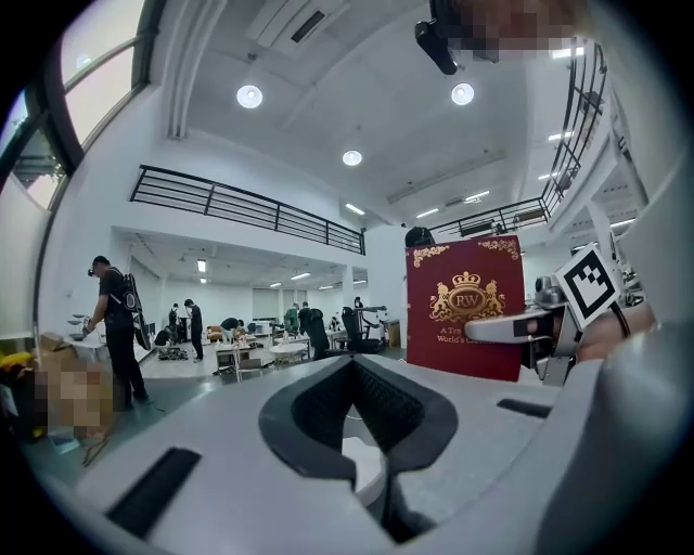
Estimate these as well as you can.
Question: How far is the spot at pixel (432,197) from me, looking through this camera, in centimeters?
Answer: Depth: 730.9 centimeters.

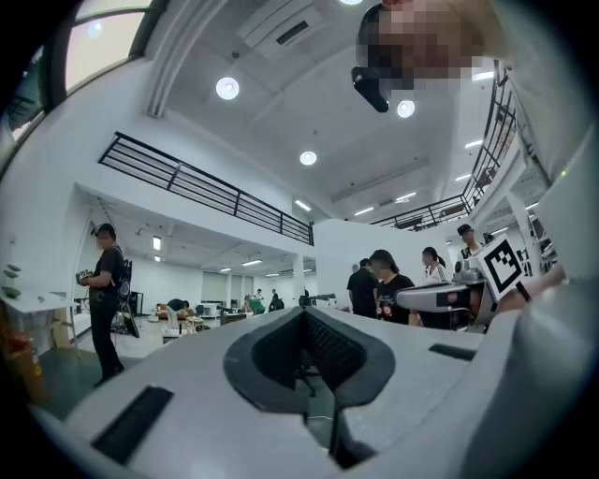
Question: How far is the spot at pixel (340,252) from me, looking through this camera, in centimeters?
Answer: Depth: 464.9 centimeters.

